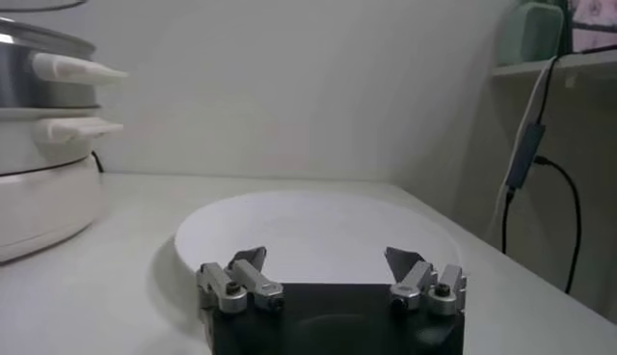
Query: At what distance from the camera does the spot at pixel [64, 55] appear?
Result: ~31.7cm.
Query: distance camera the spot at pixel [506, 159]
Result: ~80.6cm.
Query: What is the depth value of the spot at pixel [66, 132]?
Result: ~30.1cm.
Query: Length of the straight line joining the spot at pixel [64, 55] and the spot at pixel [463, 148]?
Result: ~77.7cm.
